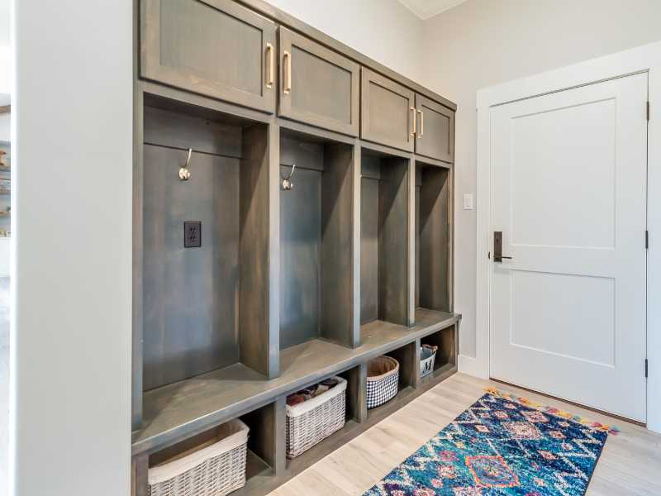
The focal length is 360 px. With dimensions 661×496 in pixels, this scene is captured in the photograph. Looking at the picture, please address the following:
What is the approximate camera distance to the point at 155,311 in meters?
1.53

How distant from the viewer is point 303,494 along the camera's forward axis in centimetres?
154

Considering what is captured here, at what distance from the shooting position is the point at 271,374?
1605 millimetres

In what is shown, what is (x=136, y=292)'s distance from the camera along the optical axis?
4.02 feet

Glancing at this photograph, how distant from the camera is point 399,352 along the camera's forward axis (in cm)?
250

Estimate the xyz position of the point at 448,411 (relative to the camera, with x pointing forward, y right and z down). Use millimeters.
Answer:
(2244, 742, 1028)

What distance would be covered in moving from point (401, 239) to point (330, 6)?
1609 mm

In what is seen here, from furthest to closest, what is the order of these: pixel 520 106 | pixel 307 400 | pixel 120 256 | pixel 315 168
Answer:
pixel 520 106 → pixel 315 168 → pixel 307 400 → pixel 120 256

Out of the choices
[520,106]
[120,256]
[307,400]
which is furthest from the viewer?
[520,106]

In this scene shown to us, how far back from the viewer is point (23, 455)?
920 millimetres

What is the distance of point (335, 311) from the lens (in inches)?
84.1

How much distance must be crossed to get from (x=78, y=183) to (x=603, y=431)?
9.10 feet

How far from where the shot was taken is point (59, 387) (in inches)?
38.4

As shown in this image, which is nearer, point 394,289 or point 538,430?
point 538,430

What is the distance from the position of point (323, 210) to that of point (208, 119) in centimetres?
85

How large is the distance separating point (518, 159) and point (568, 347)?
52.6 inches

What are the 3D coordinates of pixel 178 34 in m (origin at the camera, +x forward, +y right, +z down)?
(1.30, -0.55, -0.78)

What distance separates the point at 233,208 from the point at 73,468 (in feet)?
3.78

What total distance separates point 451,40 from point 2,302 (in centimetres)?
362

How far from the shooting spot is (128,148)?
1.11m

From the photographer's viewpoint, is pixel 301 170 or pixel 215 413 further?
pixel 301 170

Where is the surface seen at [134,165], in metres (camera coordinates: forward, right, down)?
(1.21, -0.66, -0.28)

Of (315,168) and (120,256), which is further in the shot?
(315,168)
